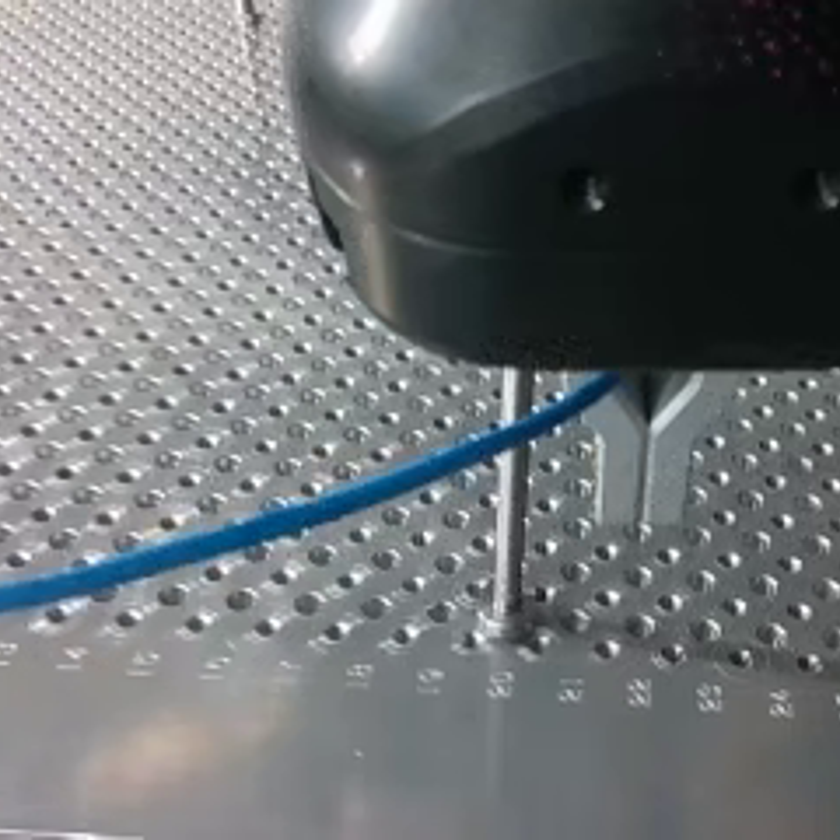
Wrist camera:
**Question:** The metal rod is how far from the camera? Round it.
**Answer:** about 26 cm

